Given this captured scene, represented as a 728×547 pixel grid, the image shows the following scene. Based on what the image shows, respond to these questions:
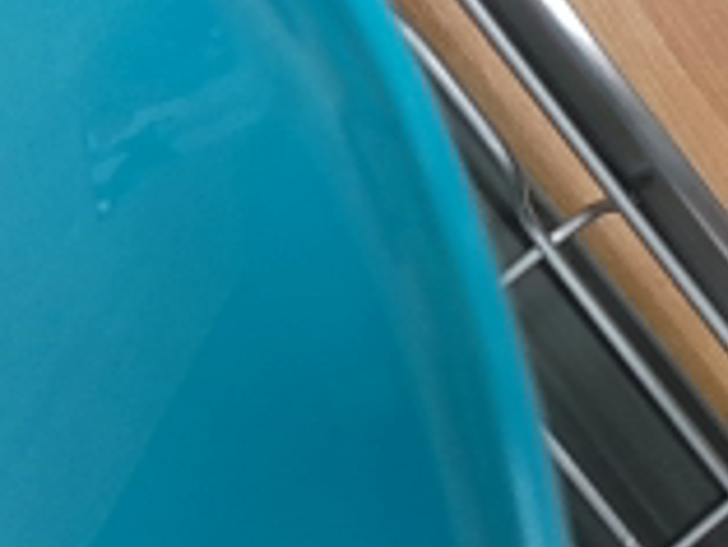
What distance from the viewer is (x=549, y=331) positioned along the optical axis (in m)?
0.376

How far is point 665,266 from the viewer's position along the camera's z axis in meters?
0.328

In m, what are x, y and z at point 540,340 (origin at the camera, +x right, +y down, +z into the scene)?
(0.047, 0.018, 0.376)

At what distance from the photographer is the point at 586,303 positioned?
0.372m

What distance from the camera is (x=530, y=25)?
29.5 cm

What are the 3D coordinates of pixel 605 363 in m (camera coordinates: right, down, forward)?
(0.065, 0.024, 0.376)

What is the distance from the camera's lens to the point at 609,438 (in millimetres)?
376

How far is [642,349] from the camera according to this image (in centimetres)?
37.3

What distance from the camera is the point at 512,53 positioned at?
1.053 feet

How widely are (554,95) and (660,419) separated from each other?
0.105m

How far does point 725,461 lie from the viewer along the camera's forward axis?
371 mm

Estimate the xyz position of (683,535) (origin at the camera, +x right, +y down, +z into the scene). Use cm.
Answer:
(8.5, 7.0, 37.2)

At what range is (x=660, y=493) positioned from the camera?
0.376m
